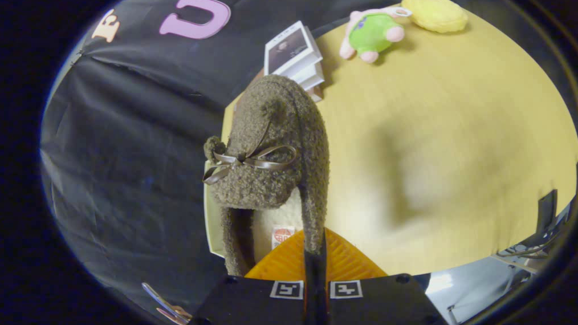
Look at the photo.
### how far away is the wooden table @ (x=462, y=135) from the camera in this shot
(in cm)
about 20.6 cm

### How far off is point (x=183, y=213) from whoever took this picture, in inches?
about 29.2 in

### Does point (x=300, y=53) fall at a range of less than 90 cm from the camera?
yes

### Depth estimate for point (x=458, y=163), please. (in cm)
about 20.7 cm

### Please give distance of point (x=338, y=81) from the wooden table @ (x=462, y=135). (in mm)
about 332 mm

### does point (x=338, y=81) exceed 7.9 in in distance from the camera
yes

